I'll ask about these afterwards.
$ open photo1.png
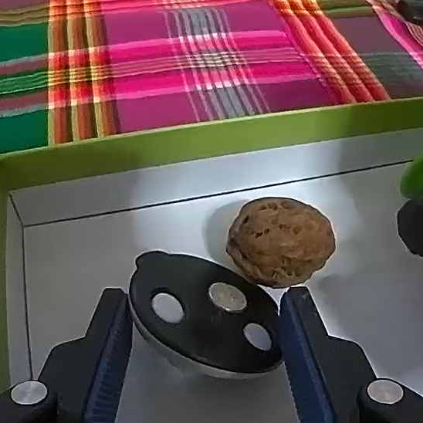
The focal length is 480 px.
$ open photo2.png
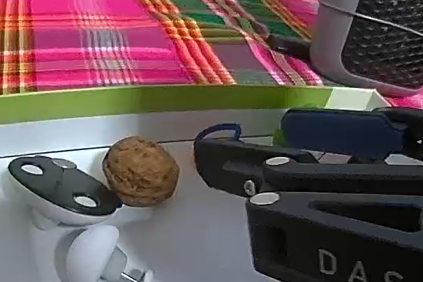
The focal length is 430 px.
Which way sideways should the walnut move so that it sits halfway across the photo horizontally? Right.
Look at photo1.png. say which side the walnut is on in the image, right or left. Right.
